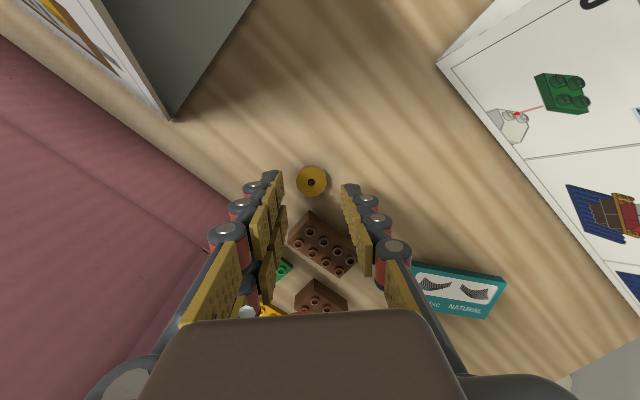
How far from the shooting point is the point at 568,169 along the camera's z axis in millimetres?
199

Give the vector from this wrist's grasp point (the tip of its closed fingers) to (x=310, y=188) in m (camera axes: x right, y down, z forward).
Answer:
(-0.004, -0.016, 0.051)

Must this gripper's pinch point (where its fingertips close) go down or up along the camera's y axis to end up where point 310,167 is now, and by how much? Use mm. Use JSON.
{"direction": "up", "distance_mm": 33}

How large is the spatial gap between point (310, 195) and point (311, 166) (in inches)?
0.97

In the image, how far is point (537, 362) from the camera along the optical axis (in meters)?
0.34

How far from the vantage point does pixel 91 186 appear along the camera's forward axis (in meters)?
0.14

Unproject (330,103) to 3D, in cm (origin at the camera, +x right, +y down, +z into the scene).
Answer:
(0.8, -7.6, 20.7)

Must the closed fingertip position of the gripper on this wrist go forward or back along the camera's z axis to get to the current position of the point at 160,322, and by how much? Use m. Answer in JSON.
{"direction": "back", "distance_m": 0.050}

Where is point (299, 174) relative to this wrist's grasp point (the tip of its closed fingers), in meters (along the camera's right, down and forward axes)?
(-0.013, -0.027, 0.046)

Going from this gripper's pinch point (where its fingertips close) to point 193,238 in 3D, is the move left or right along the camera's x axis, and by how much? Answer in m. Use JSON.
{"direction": "left", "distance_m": 0.078}

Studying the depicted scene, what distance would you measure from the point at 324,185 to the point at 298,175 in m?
0.02

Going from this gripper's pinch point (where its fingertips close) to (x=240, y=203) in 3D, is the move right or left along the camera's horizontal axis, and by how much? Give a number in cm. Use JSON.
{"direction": "left", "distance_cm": 3.4}

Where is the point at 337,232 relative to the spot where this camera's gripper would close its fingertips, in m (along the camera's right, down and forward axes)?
(0.021, 0.024, 0.079)

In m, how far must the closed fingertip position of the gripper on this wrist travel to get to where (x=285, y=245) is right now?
0.10

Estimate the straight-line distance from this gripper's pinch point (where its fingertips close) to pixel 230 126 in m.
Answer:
0.10

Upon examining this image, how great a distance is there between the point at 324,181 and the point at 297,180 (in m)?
0.02

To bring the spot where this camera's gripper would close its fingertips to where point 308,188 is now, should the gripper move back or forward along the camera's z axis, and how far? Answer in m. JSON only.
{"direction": "forward", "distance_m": 0.051}

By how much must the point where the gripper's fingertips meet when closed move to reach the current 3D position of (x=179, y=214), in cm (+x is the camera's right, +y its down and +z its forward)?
(-9.1, 0.3, 0.9)

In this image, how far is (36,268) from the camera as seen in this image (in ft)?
0.33

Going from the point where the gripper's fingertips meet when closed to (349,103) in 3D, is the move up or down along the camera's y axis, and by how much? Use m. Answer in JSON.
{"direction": "up", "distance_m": 0.083}
